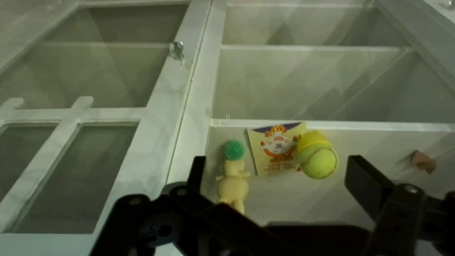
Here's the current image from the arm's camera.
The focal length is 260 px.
<question>Please check if the small yellow cup's width goes beyond 4 inches. True or false?</question>
<answer>false</answer>
<question>Measure how far the picture card at x=273, y=156 and the tennis ball at x=319, y=162 are from each other. A rough figure will do.</question>
<answer>5 inches</answer>
<question>Please report the distance between the lens and the green spiky ball at x=234, y=149. A rough figure will do.</question>
<answer>19 inches</answer>
